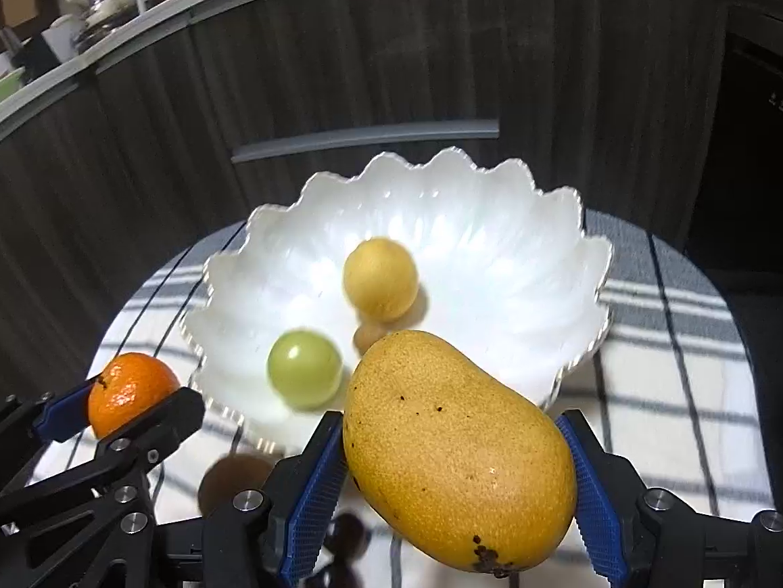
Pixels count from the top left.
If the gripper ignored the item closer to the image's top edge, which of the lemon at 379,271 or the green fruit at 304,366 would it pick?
the green fruit
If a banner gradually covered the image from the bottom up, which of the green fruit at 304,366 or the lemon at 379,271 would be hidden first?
the green fruit
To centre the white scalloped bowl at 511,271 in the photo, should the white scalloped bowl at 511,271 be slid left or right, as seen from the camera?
left
